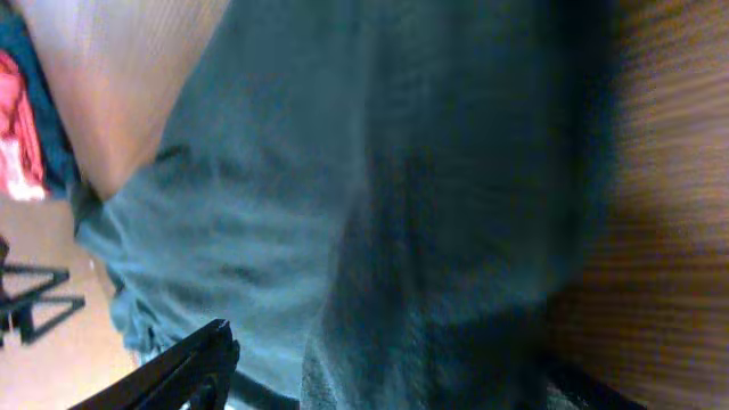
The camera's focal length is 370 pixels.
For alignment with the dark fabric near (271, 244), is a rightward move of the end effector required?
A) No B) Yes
A)
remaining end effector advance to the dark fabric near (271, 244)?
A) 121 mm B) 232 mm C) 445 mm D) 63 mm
D)
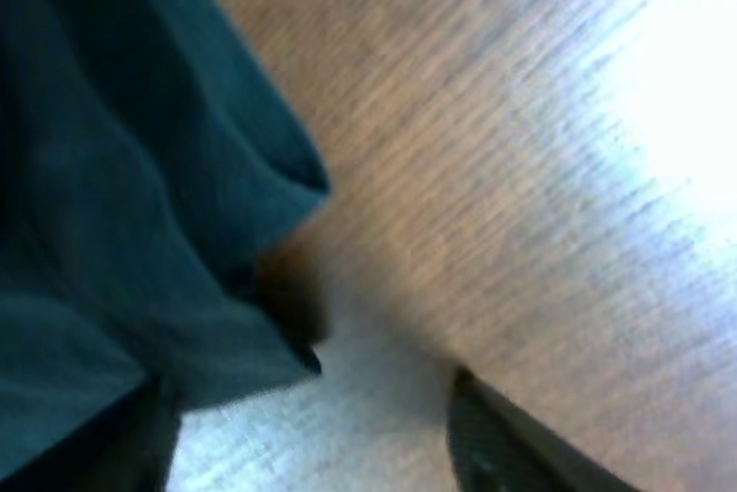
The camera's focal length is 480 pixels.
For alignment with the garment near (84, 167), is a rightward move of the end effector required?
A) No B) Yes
A)
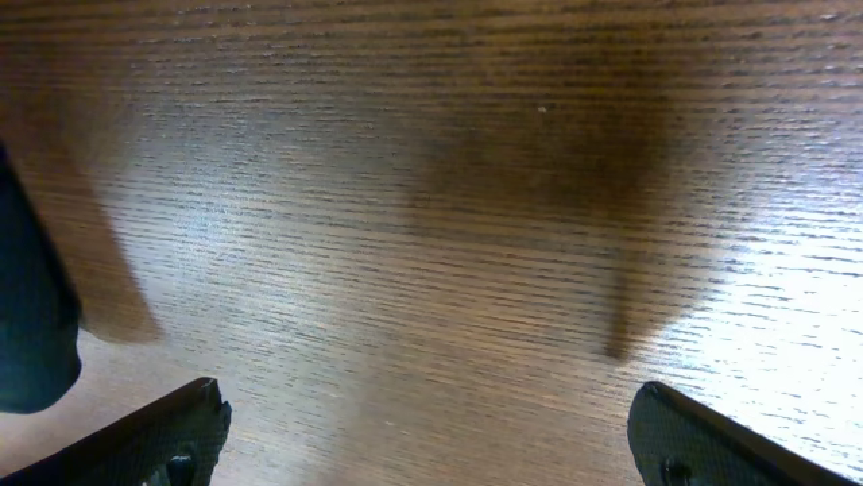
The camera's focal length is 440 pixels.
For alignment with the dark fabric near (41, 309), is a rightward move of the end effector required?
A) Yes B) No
B)
